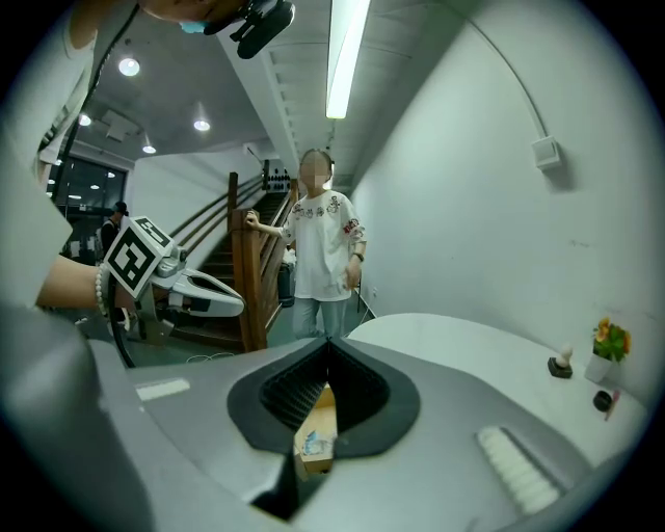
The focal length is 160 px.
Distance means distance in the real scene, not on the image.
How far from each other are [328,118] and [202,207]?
2256 mm

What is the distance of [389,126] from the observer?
4.020 ft

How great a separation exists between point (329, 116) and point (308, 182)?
0.909 m

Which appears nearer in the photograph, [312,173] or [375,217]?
[312,173]

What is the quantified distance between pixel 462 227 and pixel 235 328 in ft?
6.550

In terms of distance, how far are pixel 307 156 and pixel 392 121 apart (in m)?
1.101

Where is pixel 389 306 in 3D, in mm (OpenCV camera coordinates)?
(578, 432, 1489)

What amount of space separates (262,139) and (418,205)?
19.392ft

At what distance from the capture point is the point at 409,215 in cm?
109.0

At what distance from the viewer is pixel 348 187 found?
3.264 meters

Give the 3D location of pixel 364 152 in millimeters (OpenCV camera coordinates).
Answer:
(517, -1742, 2147)

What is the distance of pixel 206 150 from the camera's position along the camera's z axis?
4.095 m

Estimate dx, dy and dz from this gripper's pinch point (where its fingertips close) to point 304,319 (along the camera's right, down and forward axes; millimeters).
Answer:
(-162, 311, 862)

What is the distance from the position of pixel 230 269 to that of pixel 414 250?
222.2 cm

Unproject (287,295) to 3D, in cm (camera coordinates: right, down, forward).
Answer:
(-65.0, 48.4, 224.6)

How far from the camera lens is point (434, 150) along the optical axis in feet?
2.324

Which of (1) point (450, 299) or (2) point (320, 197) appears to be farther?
(2) point (320, 197)

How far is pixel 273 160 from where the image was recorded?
17.742 ft

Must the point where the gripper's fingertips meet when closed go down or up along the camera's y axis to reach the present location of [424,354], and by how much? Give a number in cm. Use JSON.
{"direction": "down", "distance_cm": 19.0}

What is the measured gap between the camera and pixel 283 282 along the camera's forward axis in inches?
87.58

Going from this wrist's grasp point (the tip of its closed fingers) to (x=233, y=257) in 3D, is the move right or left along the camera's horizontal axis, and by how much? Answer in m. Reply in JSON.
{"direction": "left", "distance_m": 0.685}

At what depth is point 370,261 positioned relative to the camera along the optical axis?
211.0 cm

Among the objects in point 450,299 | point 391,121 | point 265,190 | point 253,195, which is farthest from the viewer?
point 265,190

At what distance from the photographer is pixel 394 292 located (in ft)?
4.532

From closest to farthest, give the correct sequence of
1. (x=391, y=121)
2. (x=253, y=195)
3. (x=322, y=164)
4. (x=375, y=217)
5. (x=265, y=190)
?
(x=322, y=164)
(x=391, y=121)
(x=375, y=217)
(x=253, y=195)
(x=265, y=190)

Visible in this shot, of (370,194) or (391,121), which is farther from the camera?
(370,194)

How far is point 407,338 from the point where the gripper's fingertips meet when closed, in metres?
0.441
